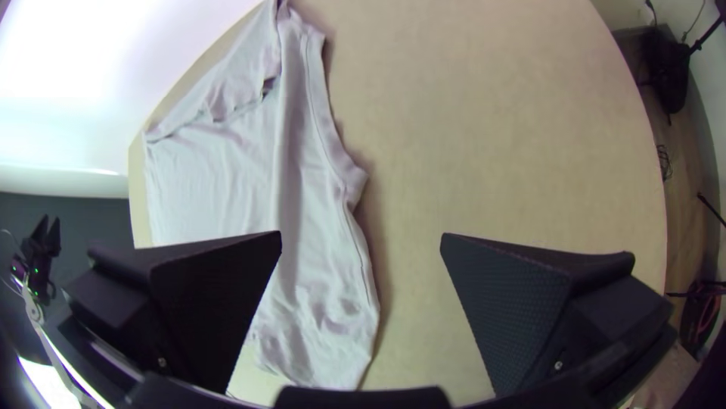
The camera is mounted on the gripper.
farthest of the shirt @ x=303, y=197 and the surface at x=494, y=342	The shirt @ x=303, y=197.
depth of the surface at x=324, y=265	0.271 m.
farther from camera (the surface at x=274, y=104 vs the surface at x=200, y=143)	The surface at x=200, y=143.
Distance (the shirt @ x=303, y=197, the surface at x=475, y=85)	0.215 m.
